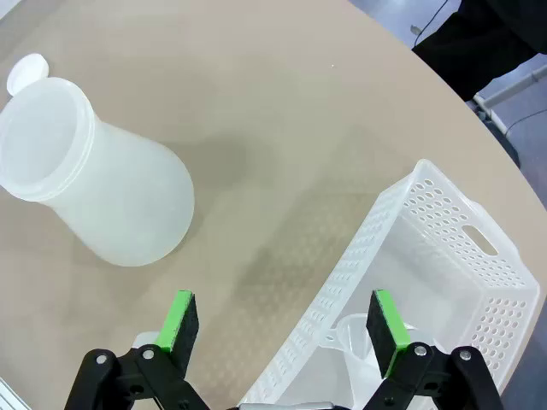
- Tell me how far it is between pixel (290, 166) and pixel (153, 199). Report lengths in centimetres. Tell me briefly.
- Taking depth into account, pixel (290, 166) and pixel (153, 199) are 13.6 cm apart.
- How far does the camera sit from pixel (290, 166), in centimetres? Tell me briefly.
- Along the camera's viewing axis, pixel (290, 166) is 27.8 cm out.
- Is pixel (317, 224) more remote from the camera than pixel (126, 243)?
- yes
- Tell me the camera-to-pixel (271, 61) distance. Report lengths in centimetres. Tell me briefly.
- Seen from the camera, pixel (271, 61) lies at a depth of 29.2 cm.
